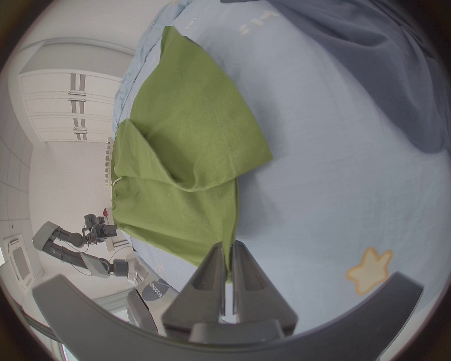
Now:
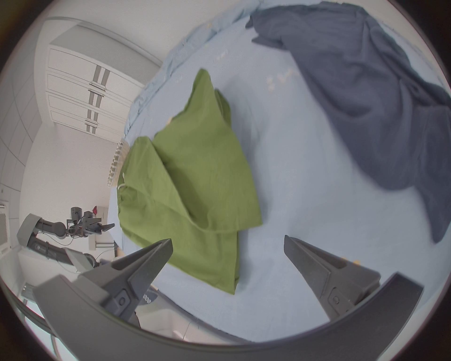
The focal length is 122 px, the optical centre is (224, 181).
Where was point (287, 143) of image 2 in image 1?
[276, 89]
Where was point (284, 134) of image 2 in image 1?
[270, 79]
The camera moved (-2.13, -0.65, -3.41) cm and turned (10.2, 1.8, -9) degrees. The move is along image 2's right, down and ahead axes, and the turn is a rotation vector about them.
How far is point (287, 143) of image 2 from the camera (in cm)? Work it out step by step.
Match in image 1: (276, 89)
Lens distortion: too large to triangulate
Depth ≈ 11.6 cm
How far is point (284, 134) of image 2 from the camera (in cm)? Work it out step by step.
Match in image 1: (270, 79)
Lens distortion: too large to triangulate
Depth ≈ 11.9 cm
